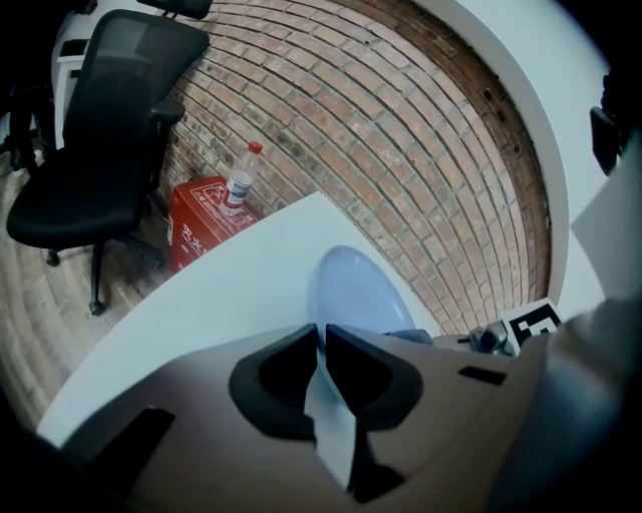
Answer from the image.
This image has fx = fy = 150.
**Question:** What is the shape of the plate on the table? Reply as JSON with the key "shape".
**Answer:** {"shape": "round"}

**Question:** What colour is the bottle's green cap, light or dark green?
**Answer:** The cap is red, not green.

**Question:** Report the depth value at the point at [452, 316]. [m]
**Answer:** About 0.55 m.

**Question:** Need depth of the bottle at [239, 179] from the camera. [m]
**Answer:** About 0.33 m.

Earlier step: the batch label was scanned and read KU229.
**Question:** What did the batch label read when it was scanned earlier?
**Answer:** KU229

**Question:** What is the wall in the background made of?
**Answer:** Brick

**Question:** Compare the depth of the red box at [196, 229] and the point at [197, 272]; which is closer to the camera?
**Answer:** The point at [197, 272].

